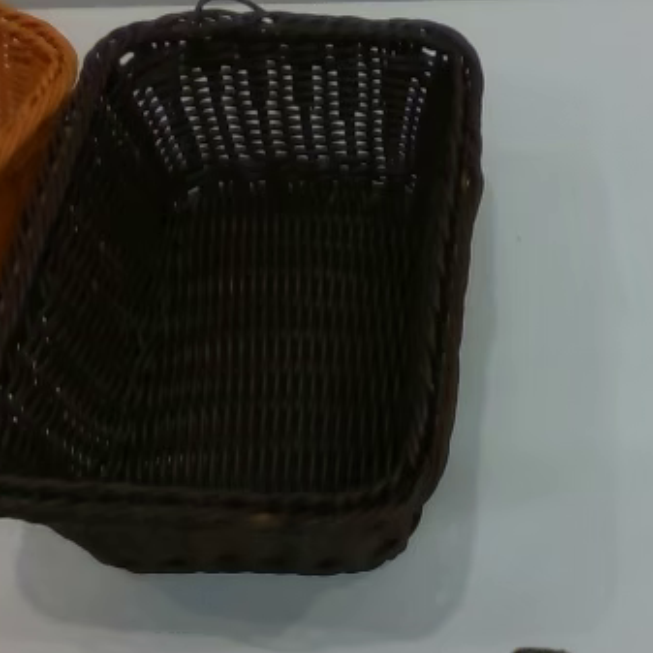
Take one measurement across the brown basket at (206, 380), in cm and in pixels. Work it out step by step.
Physical size ≈ 20.4 cm
Edges: (9, 263), (461, 318)
Apparent size = sqrt((461 - 9)^2 + (318 - 263)^2) = 455 px
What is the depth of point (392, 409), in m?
0.578
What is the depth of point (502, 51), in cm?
73.3
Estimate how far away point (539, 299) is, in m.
0.614
